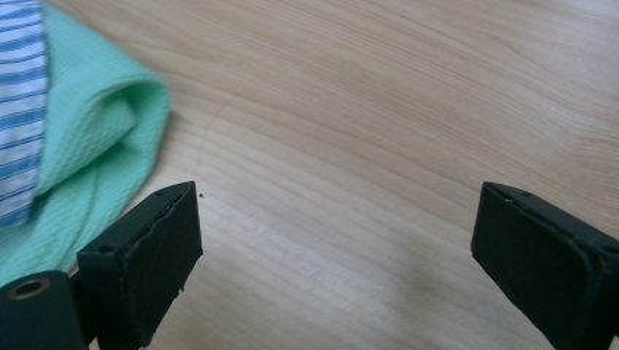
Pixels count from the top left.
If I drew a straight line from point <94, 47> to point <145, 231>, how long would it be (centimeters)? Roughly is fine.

11 centimeters

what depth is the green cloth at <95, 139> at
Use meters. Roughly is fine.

0.12 meters

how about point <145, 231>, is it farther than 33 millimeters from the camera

Yes

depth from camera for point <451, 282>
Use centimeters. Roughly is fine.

12 centimeters

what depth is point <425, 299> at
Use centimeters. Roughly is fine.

11 centimeters

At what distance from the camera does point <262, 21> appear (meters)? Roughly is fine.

0.18 meters

